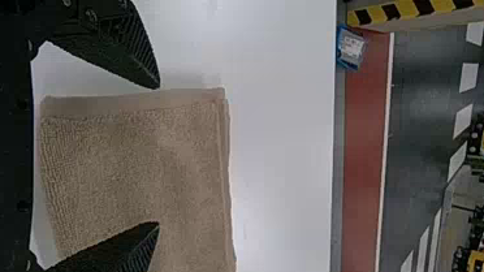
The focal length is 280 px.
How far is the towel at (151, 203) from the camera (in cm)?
25.7
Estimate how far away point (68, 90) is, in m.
0.21
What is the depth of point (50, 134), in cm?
19.2
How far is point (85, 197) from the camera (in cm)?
21.6
